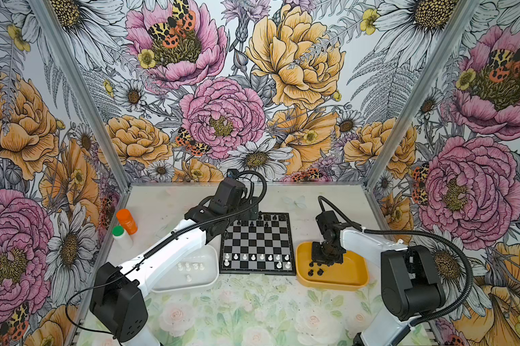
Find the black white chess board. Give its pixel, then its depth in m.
(263, 245), 1.003 m
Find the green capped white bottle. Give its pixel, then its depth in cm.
(124, 239), 95.1 cm
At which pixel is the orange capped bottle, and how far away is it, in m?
(125, 217), 0.993 m
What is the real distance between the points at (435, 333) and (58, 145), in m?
1.377
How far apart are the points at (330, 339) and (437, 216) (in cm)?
54.8
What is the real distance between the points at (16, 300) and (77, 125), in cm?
59.7
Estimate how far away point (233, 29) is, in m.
0.802
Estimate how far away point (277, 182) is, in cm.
129.5
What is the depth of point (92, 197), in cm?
100.4
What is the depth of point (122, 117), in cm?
102.2
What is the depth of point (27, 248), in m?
0.695
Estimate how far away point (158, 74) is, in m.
0.903
